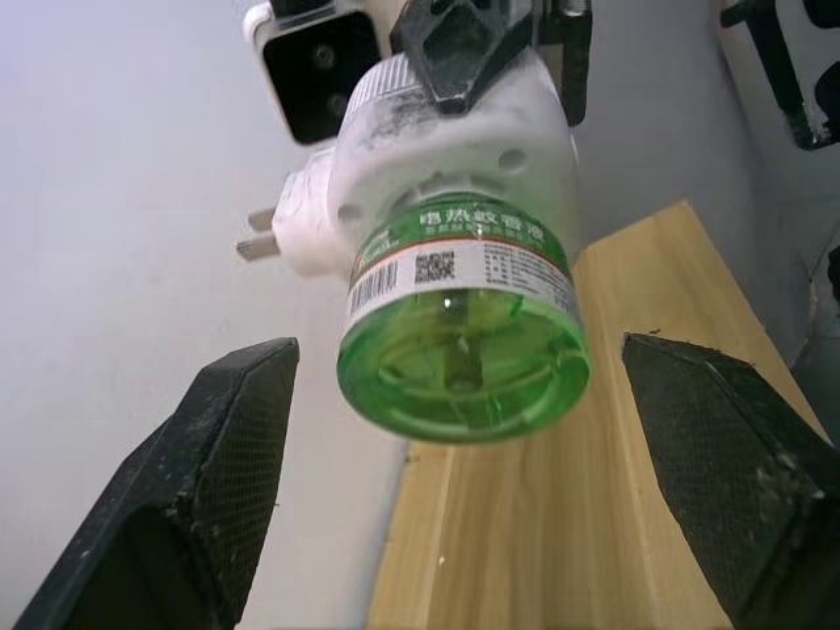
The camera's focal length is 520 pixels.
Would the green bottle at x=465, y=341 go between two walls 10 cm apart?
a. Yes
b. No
a

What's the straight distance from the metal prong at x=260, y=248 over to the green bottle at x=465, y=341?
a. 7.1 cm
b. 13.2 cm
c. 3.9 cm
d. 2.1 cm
a

